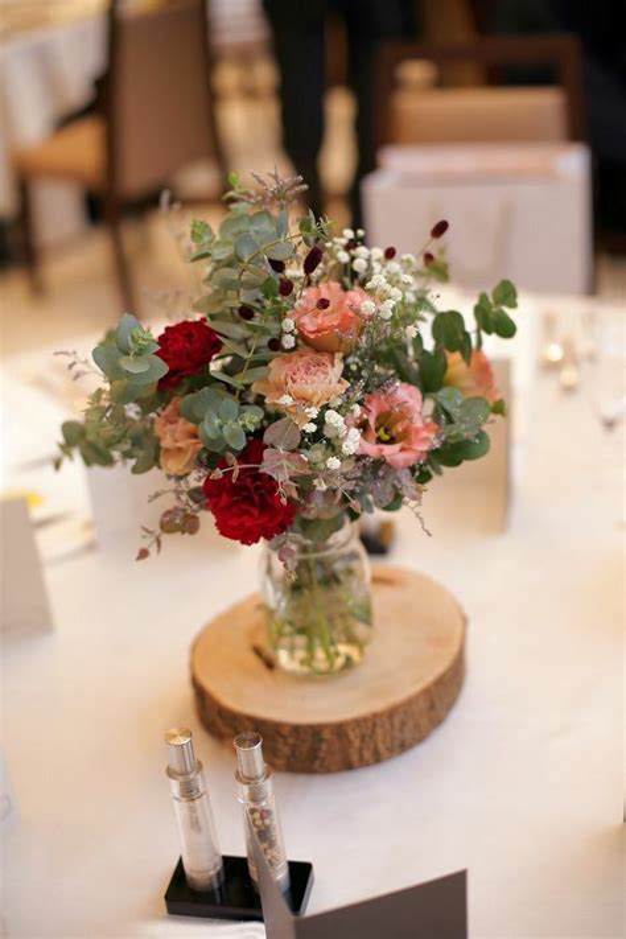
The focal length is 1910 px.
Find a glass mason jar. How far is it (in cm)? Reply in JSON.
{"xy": [318, 602], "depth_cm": 167.6}
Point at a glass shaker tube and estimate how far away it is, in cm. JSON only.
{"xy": [193, 814], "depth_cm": 147.6}
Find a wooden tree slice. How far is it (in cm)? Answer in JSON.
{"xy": [345, 699], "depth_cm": 165.5}
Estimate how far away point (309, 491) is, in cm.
152.9
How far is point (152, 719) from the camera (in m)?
1.74
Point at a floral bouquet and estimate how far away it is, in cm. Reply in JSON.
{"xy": [299, 404], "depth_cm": 147.4}
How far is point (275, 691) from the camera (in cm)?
168.1
